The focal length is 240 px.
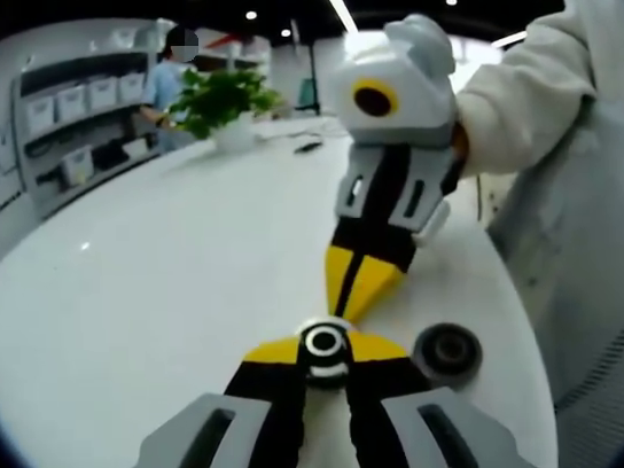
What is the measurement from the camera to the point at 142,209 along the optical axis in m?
0.388

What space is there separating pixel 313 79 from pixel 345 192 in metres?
2.013

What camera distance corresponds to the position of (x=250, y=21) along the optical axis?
125.89 inches

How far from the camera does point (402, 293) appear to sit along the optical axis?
173 millimetres

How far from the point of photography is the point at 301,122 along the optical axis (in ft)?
4.488

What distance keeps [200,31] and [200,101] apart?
342.2 cm

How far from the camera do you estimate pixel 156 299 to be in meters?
0.183

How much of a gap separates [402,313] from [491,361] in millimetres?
74

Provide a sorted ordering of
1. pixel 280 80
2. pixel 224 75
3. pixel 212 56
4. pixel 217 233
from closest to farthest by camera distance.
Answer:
pixel 217 233 → pixel 224 75 → pixel 212 56 → pixel 280 80

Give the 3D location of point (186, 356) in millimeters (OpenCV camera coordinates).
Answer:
(-85, 83, 135)

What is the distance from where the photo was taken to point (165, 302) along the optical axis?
180 millimetres

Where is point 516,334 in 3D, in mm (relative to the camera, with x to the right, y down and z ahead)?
(142, 73, 115)

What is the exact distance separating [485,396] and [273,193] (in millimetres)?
361

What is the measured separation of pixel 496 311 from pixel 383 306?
9.0cm

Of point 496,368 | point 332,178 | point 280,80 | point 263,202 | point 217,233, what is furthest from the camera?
point 280,80

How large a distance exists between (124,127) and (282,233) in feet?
9.156

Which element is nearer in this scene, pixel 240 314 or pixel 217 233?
pixel 240 314

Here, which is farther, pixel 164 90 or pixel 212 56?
pixel 212 56

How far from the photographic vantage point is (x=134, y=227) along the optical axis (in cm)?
32.3

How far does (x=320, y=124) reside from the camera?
1.193 meters

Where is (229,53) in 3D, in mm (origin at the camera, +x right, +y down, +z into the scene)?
(-1176, -2501, 2583)

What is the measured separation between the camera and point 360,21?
3.467 metres

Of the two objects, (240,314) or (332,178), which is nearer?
(240,314)
